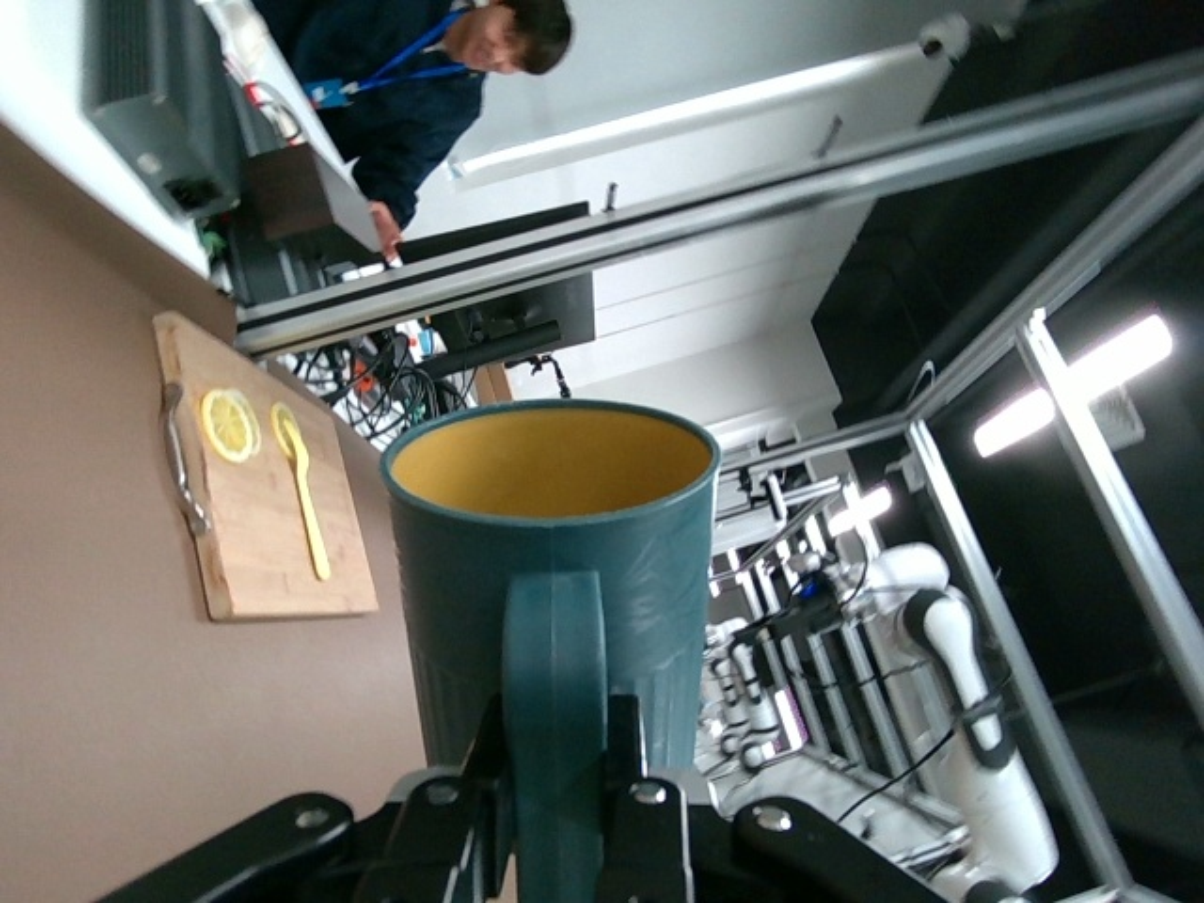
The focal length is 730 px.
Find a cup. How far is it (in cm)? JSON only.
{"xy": [529, 565], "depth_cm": 13.2}
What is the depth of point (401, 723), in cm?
84.3
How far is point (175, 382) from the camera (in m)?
0.54
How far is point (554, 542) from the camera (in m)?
0.13
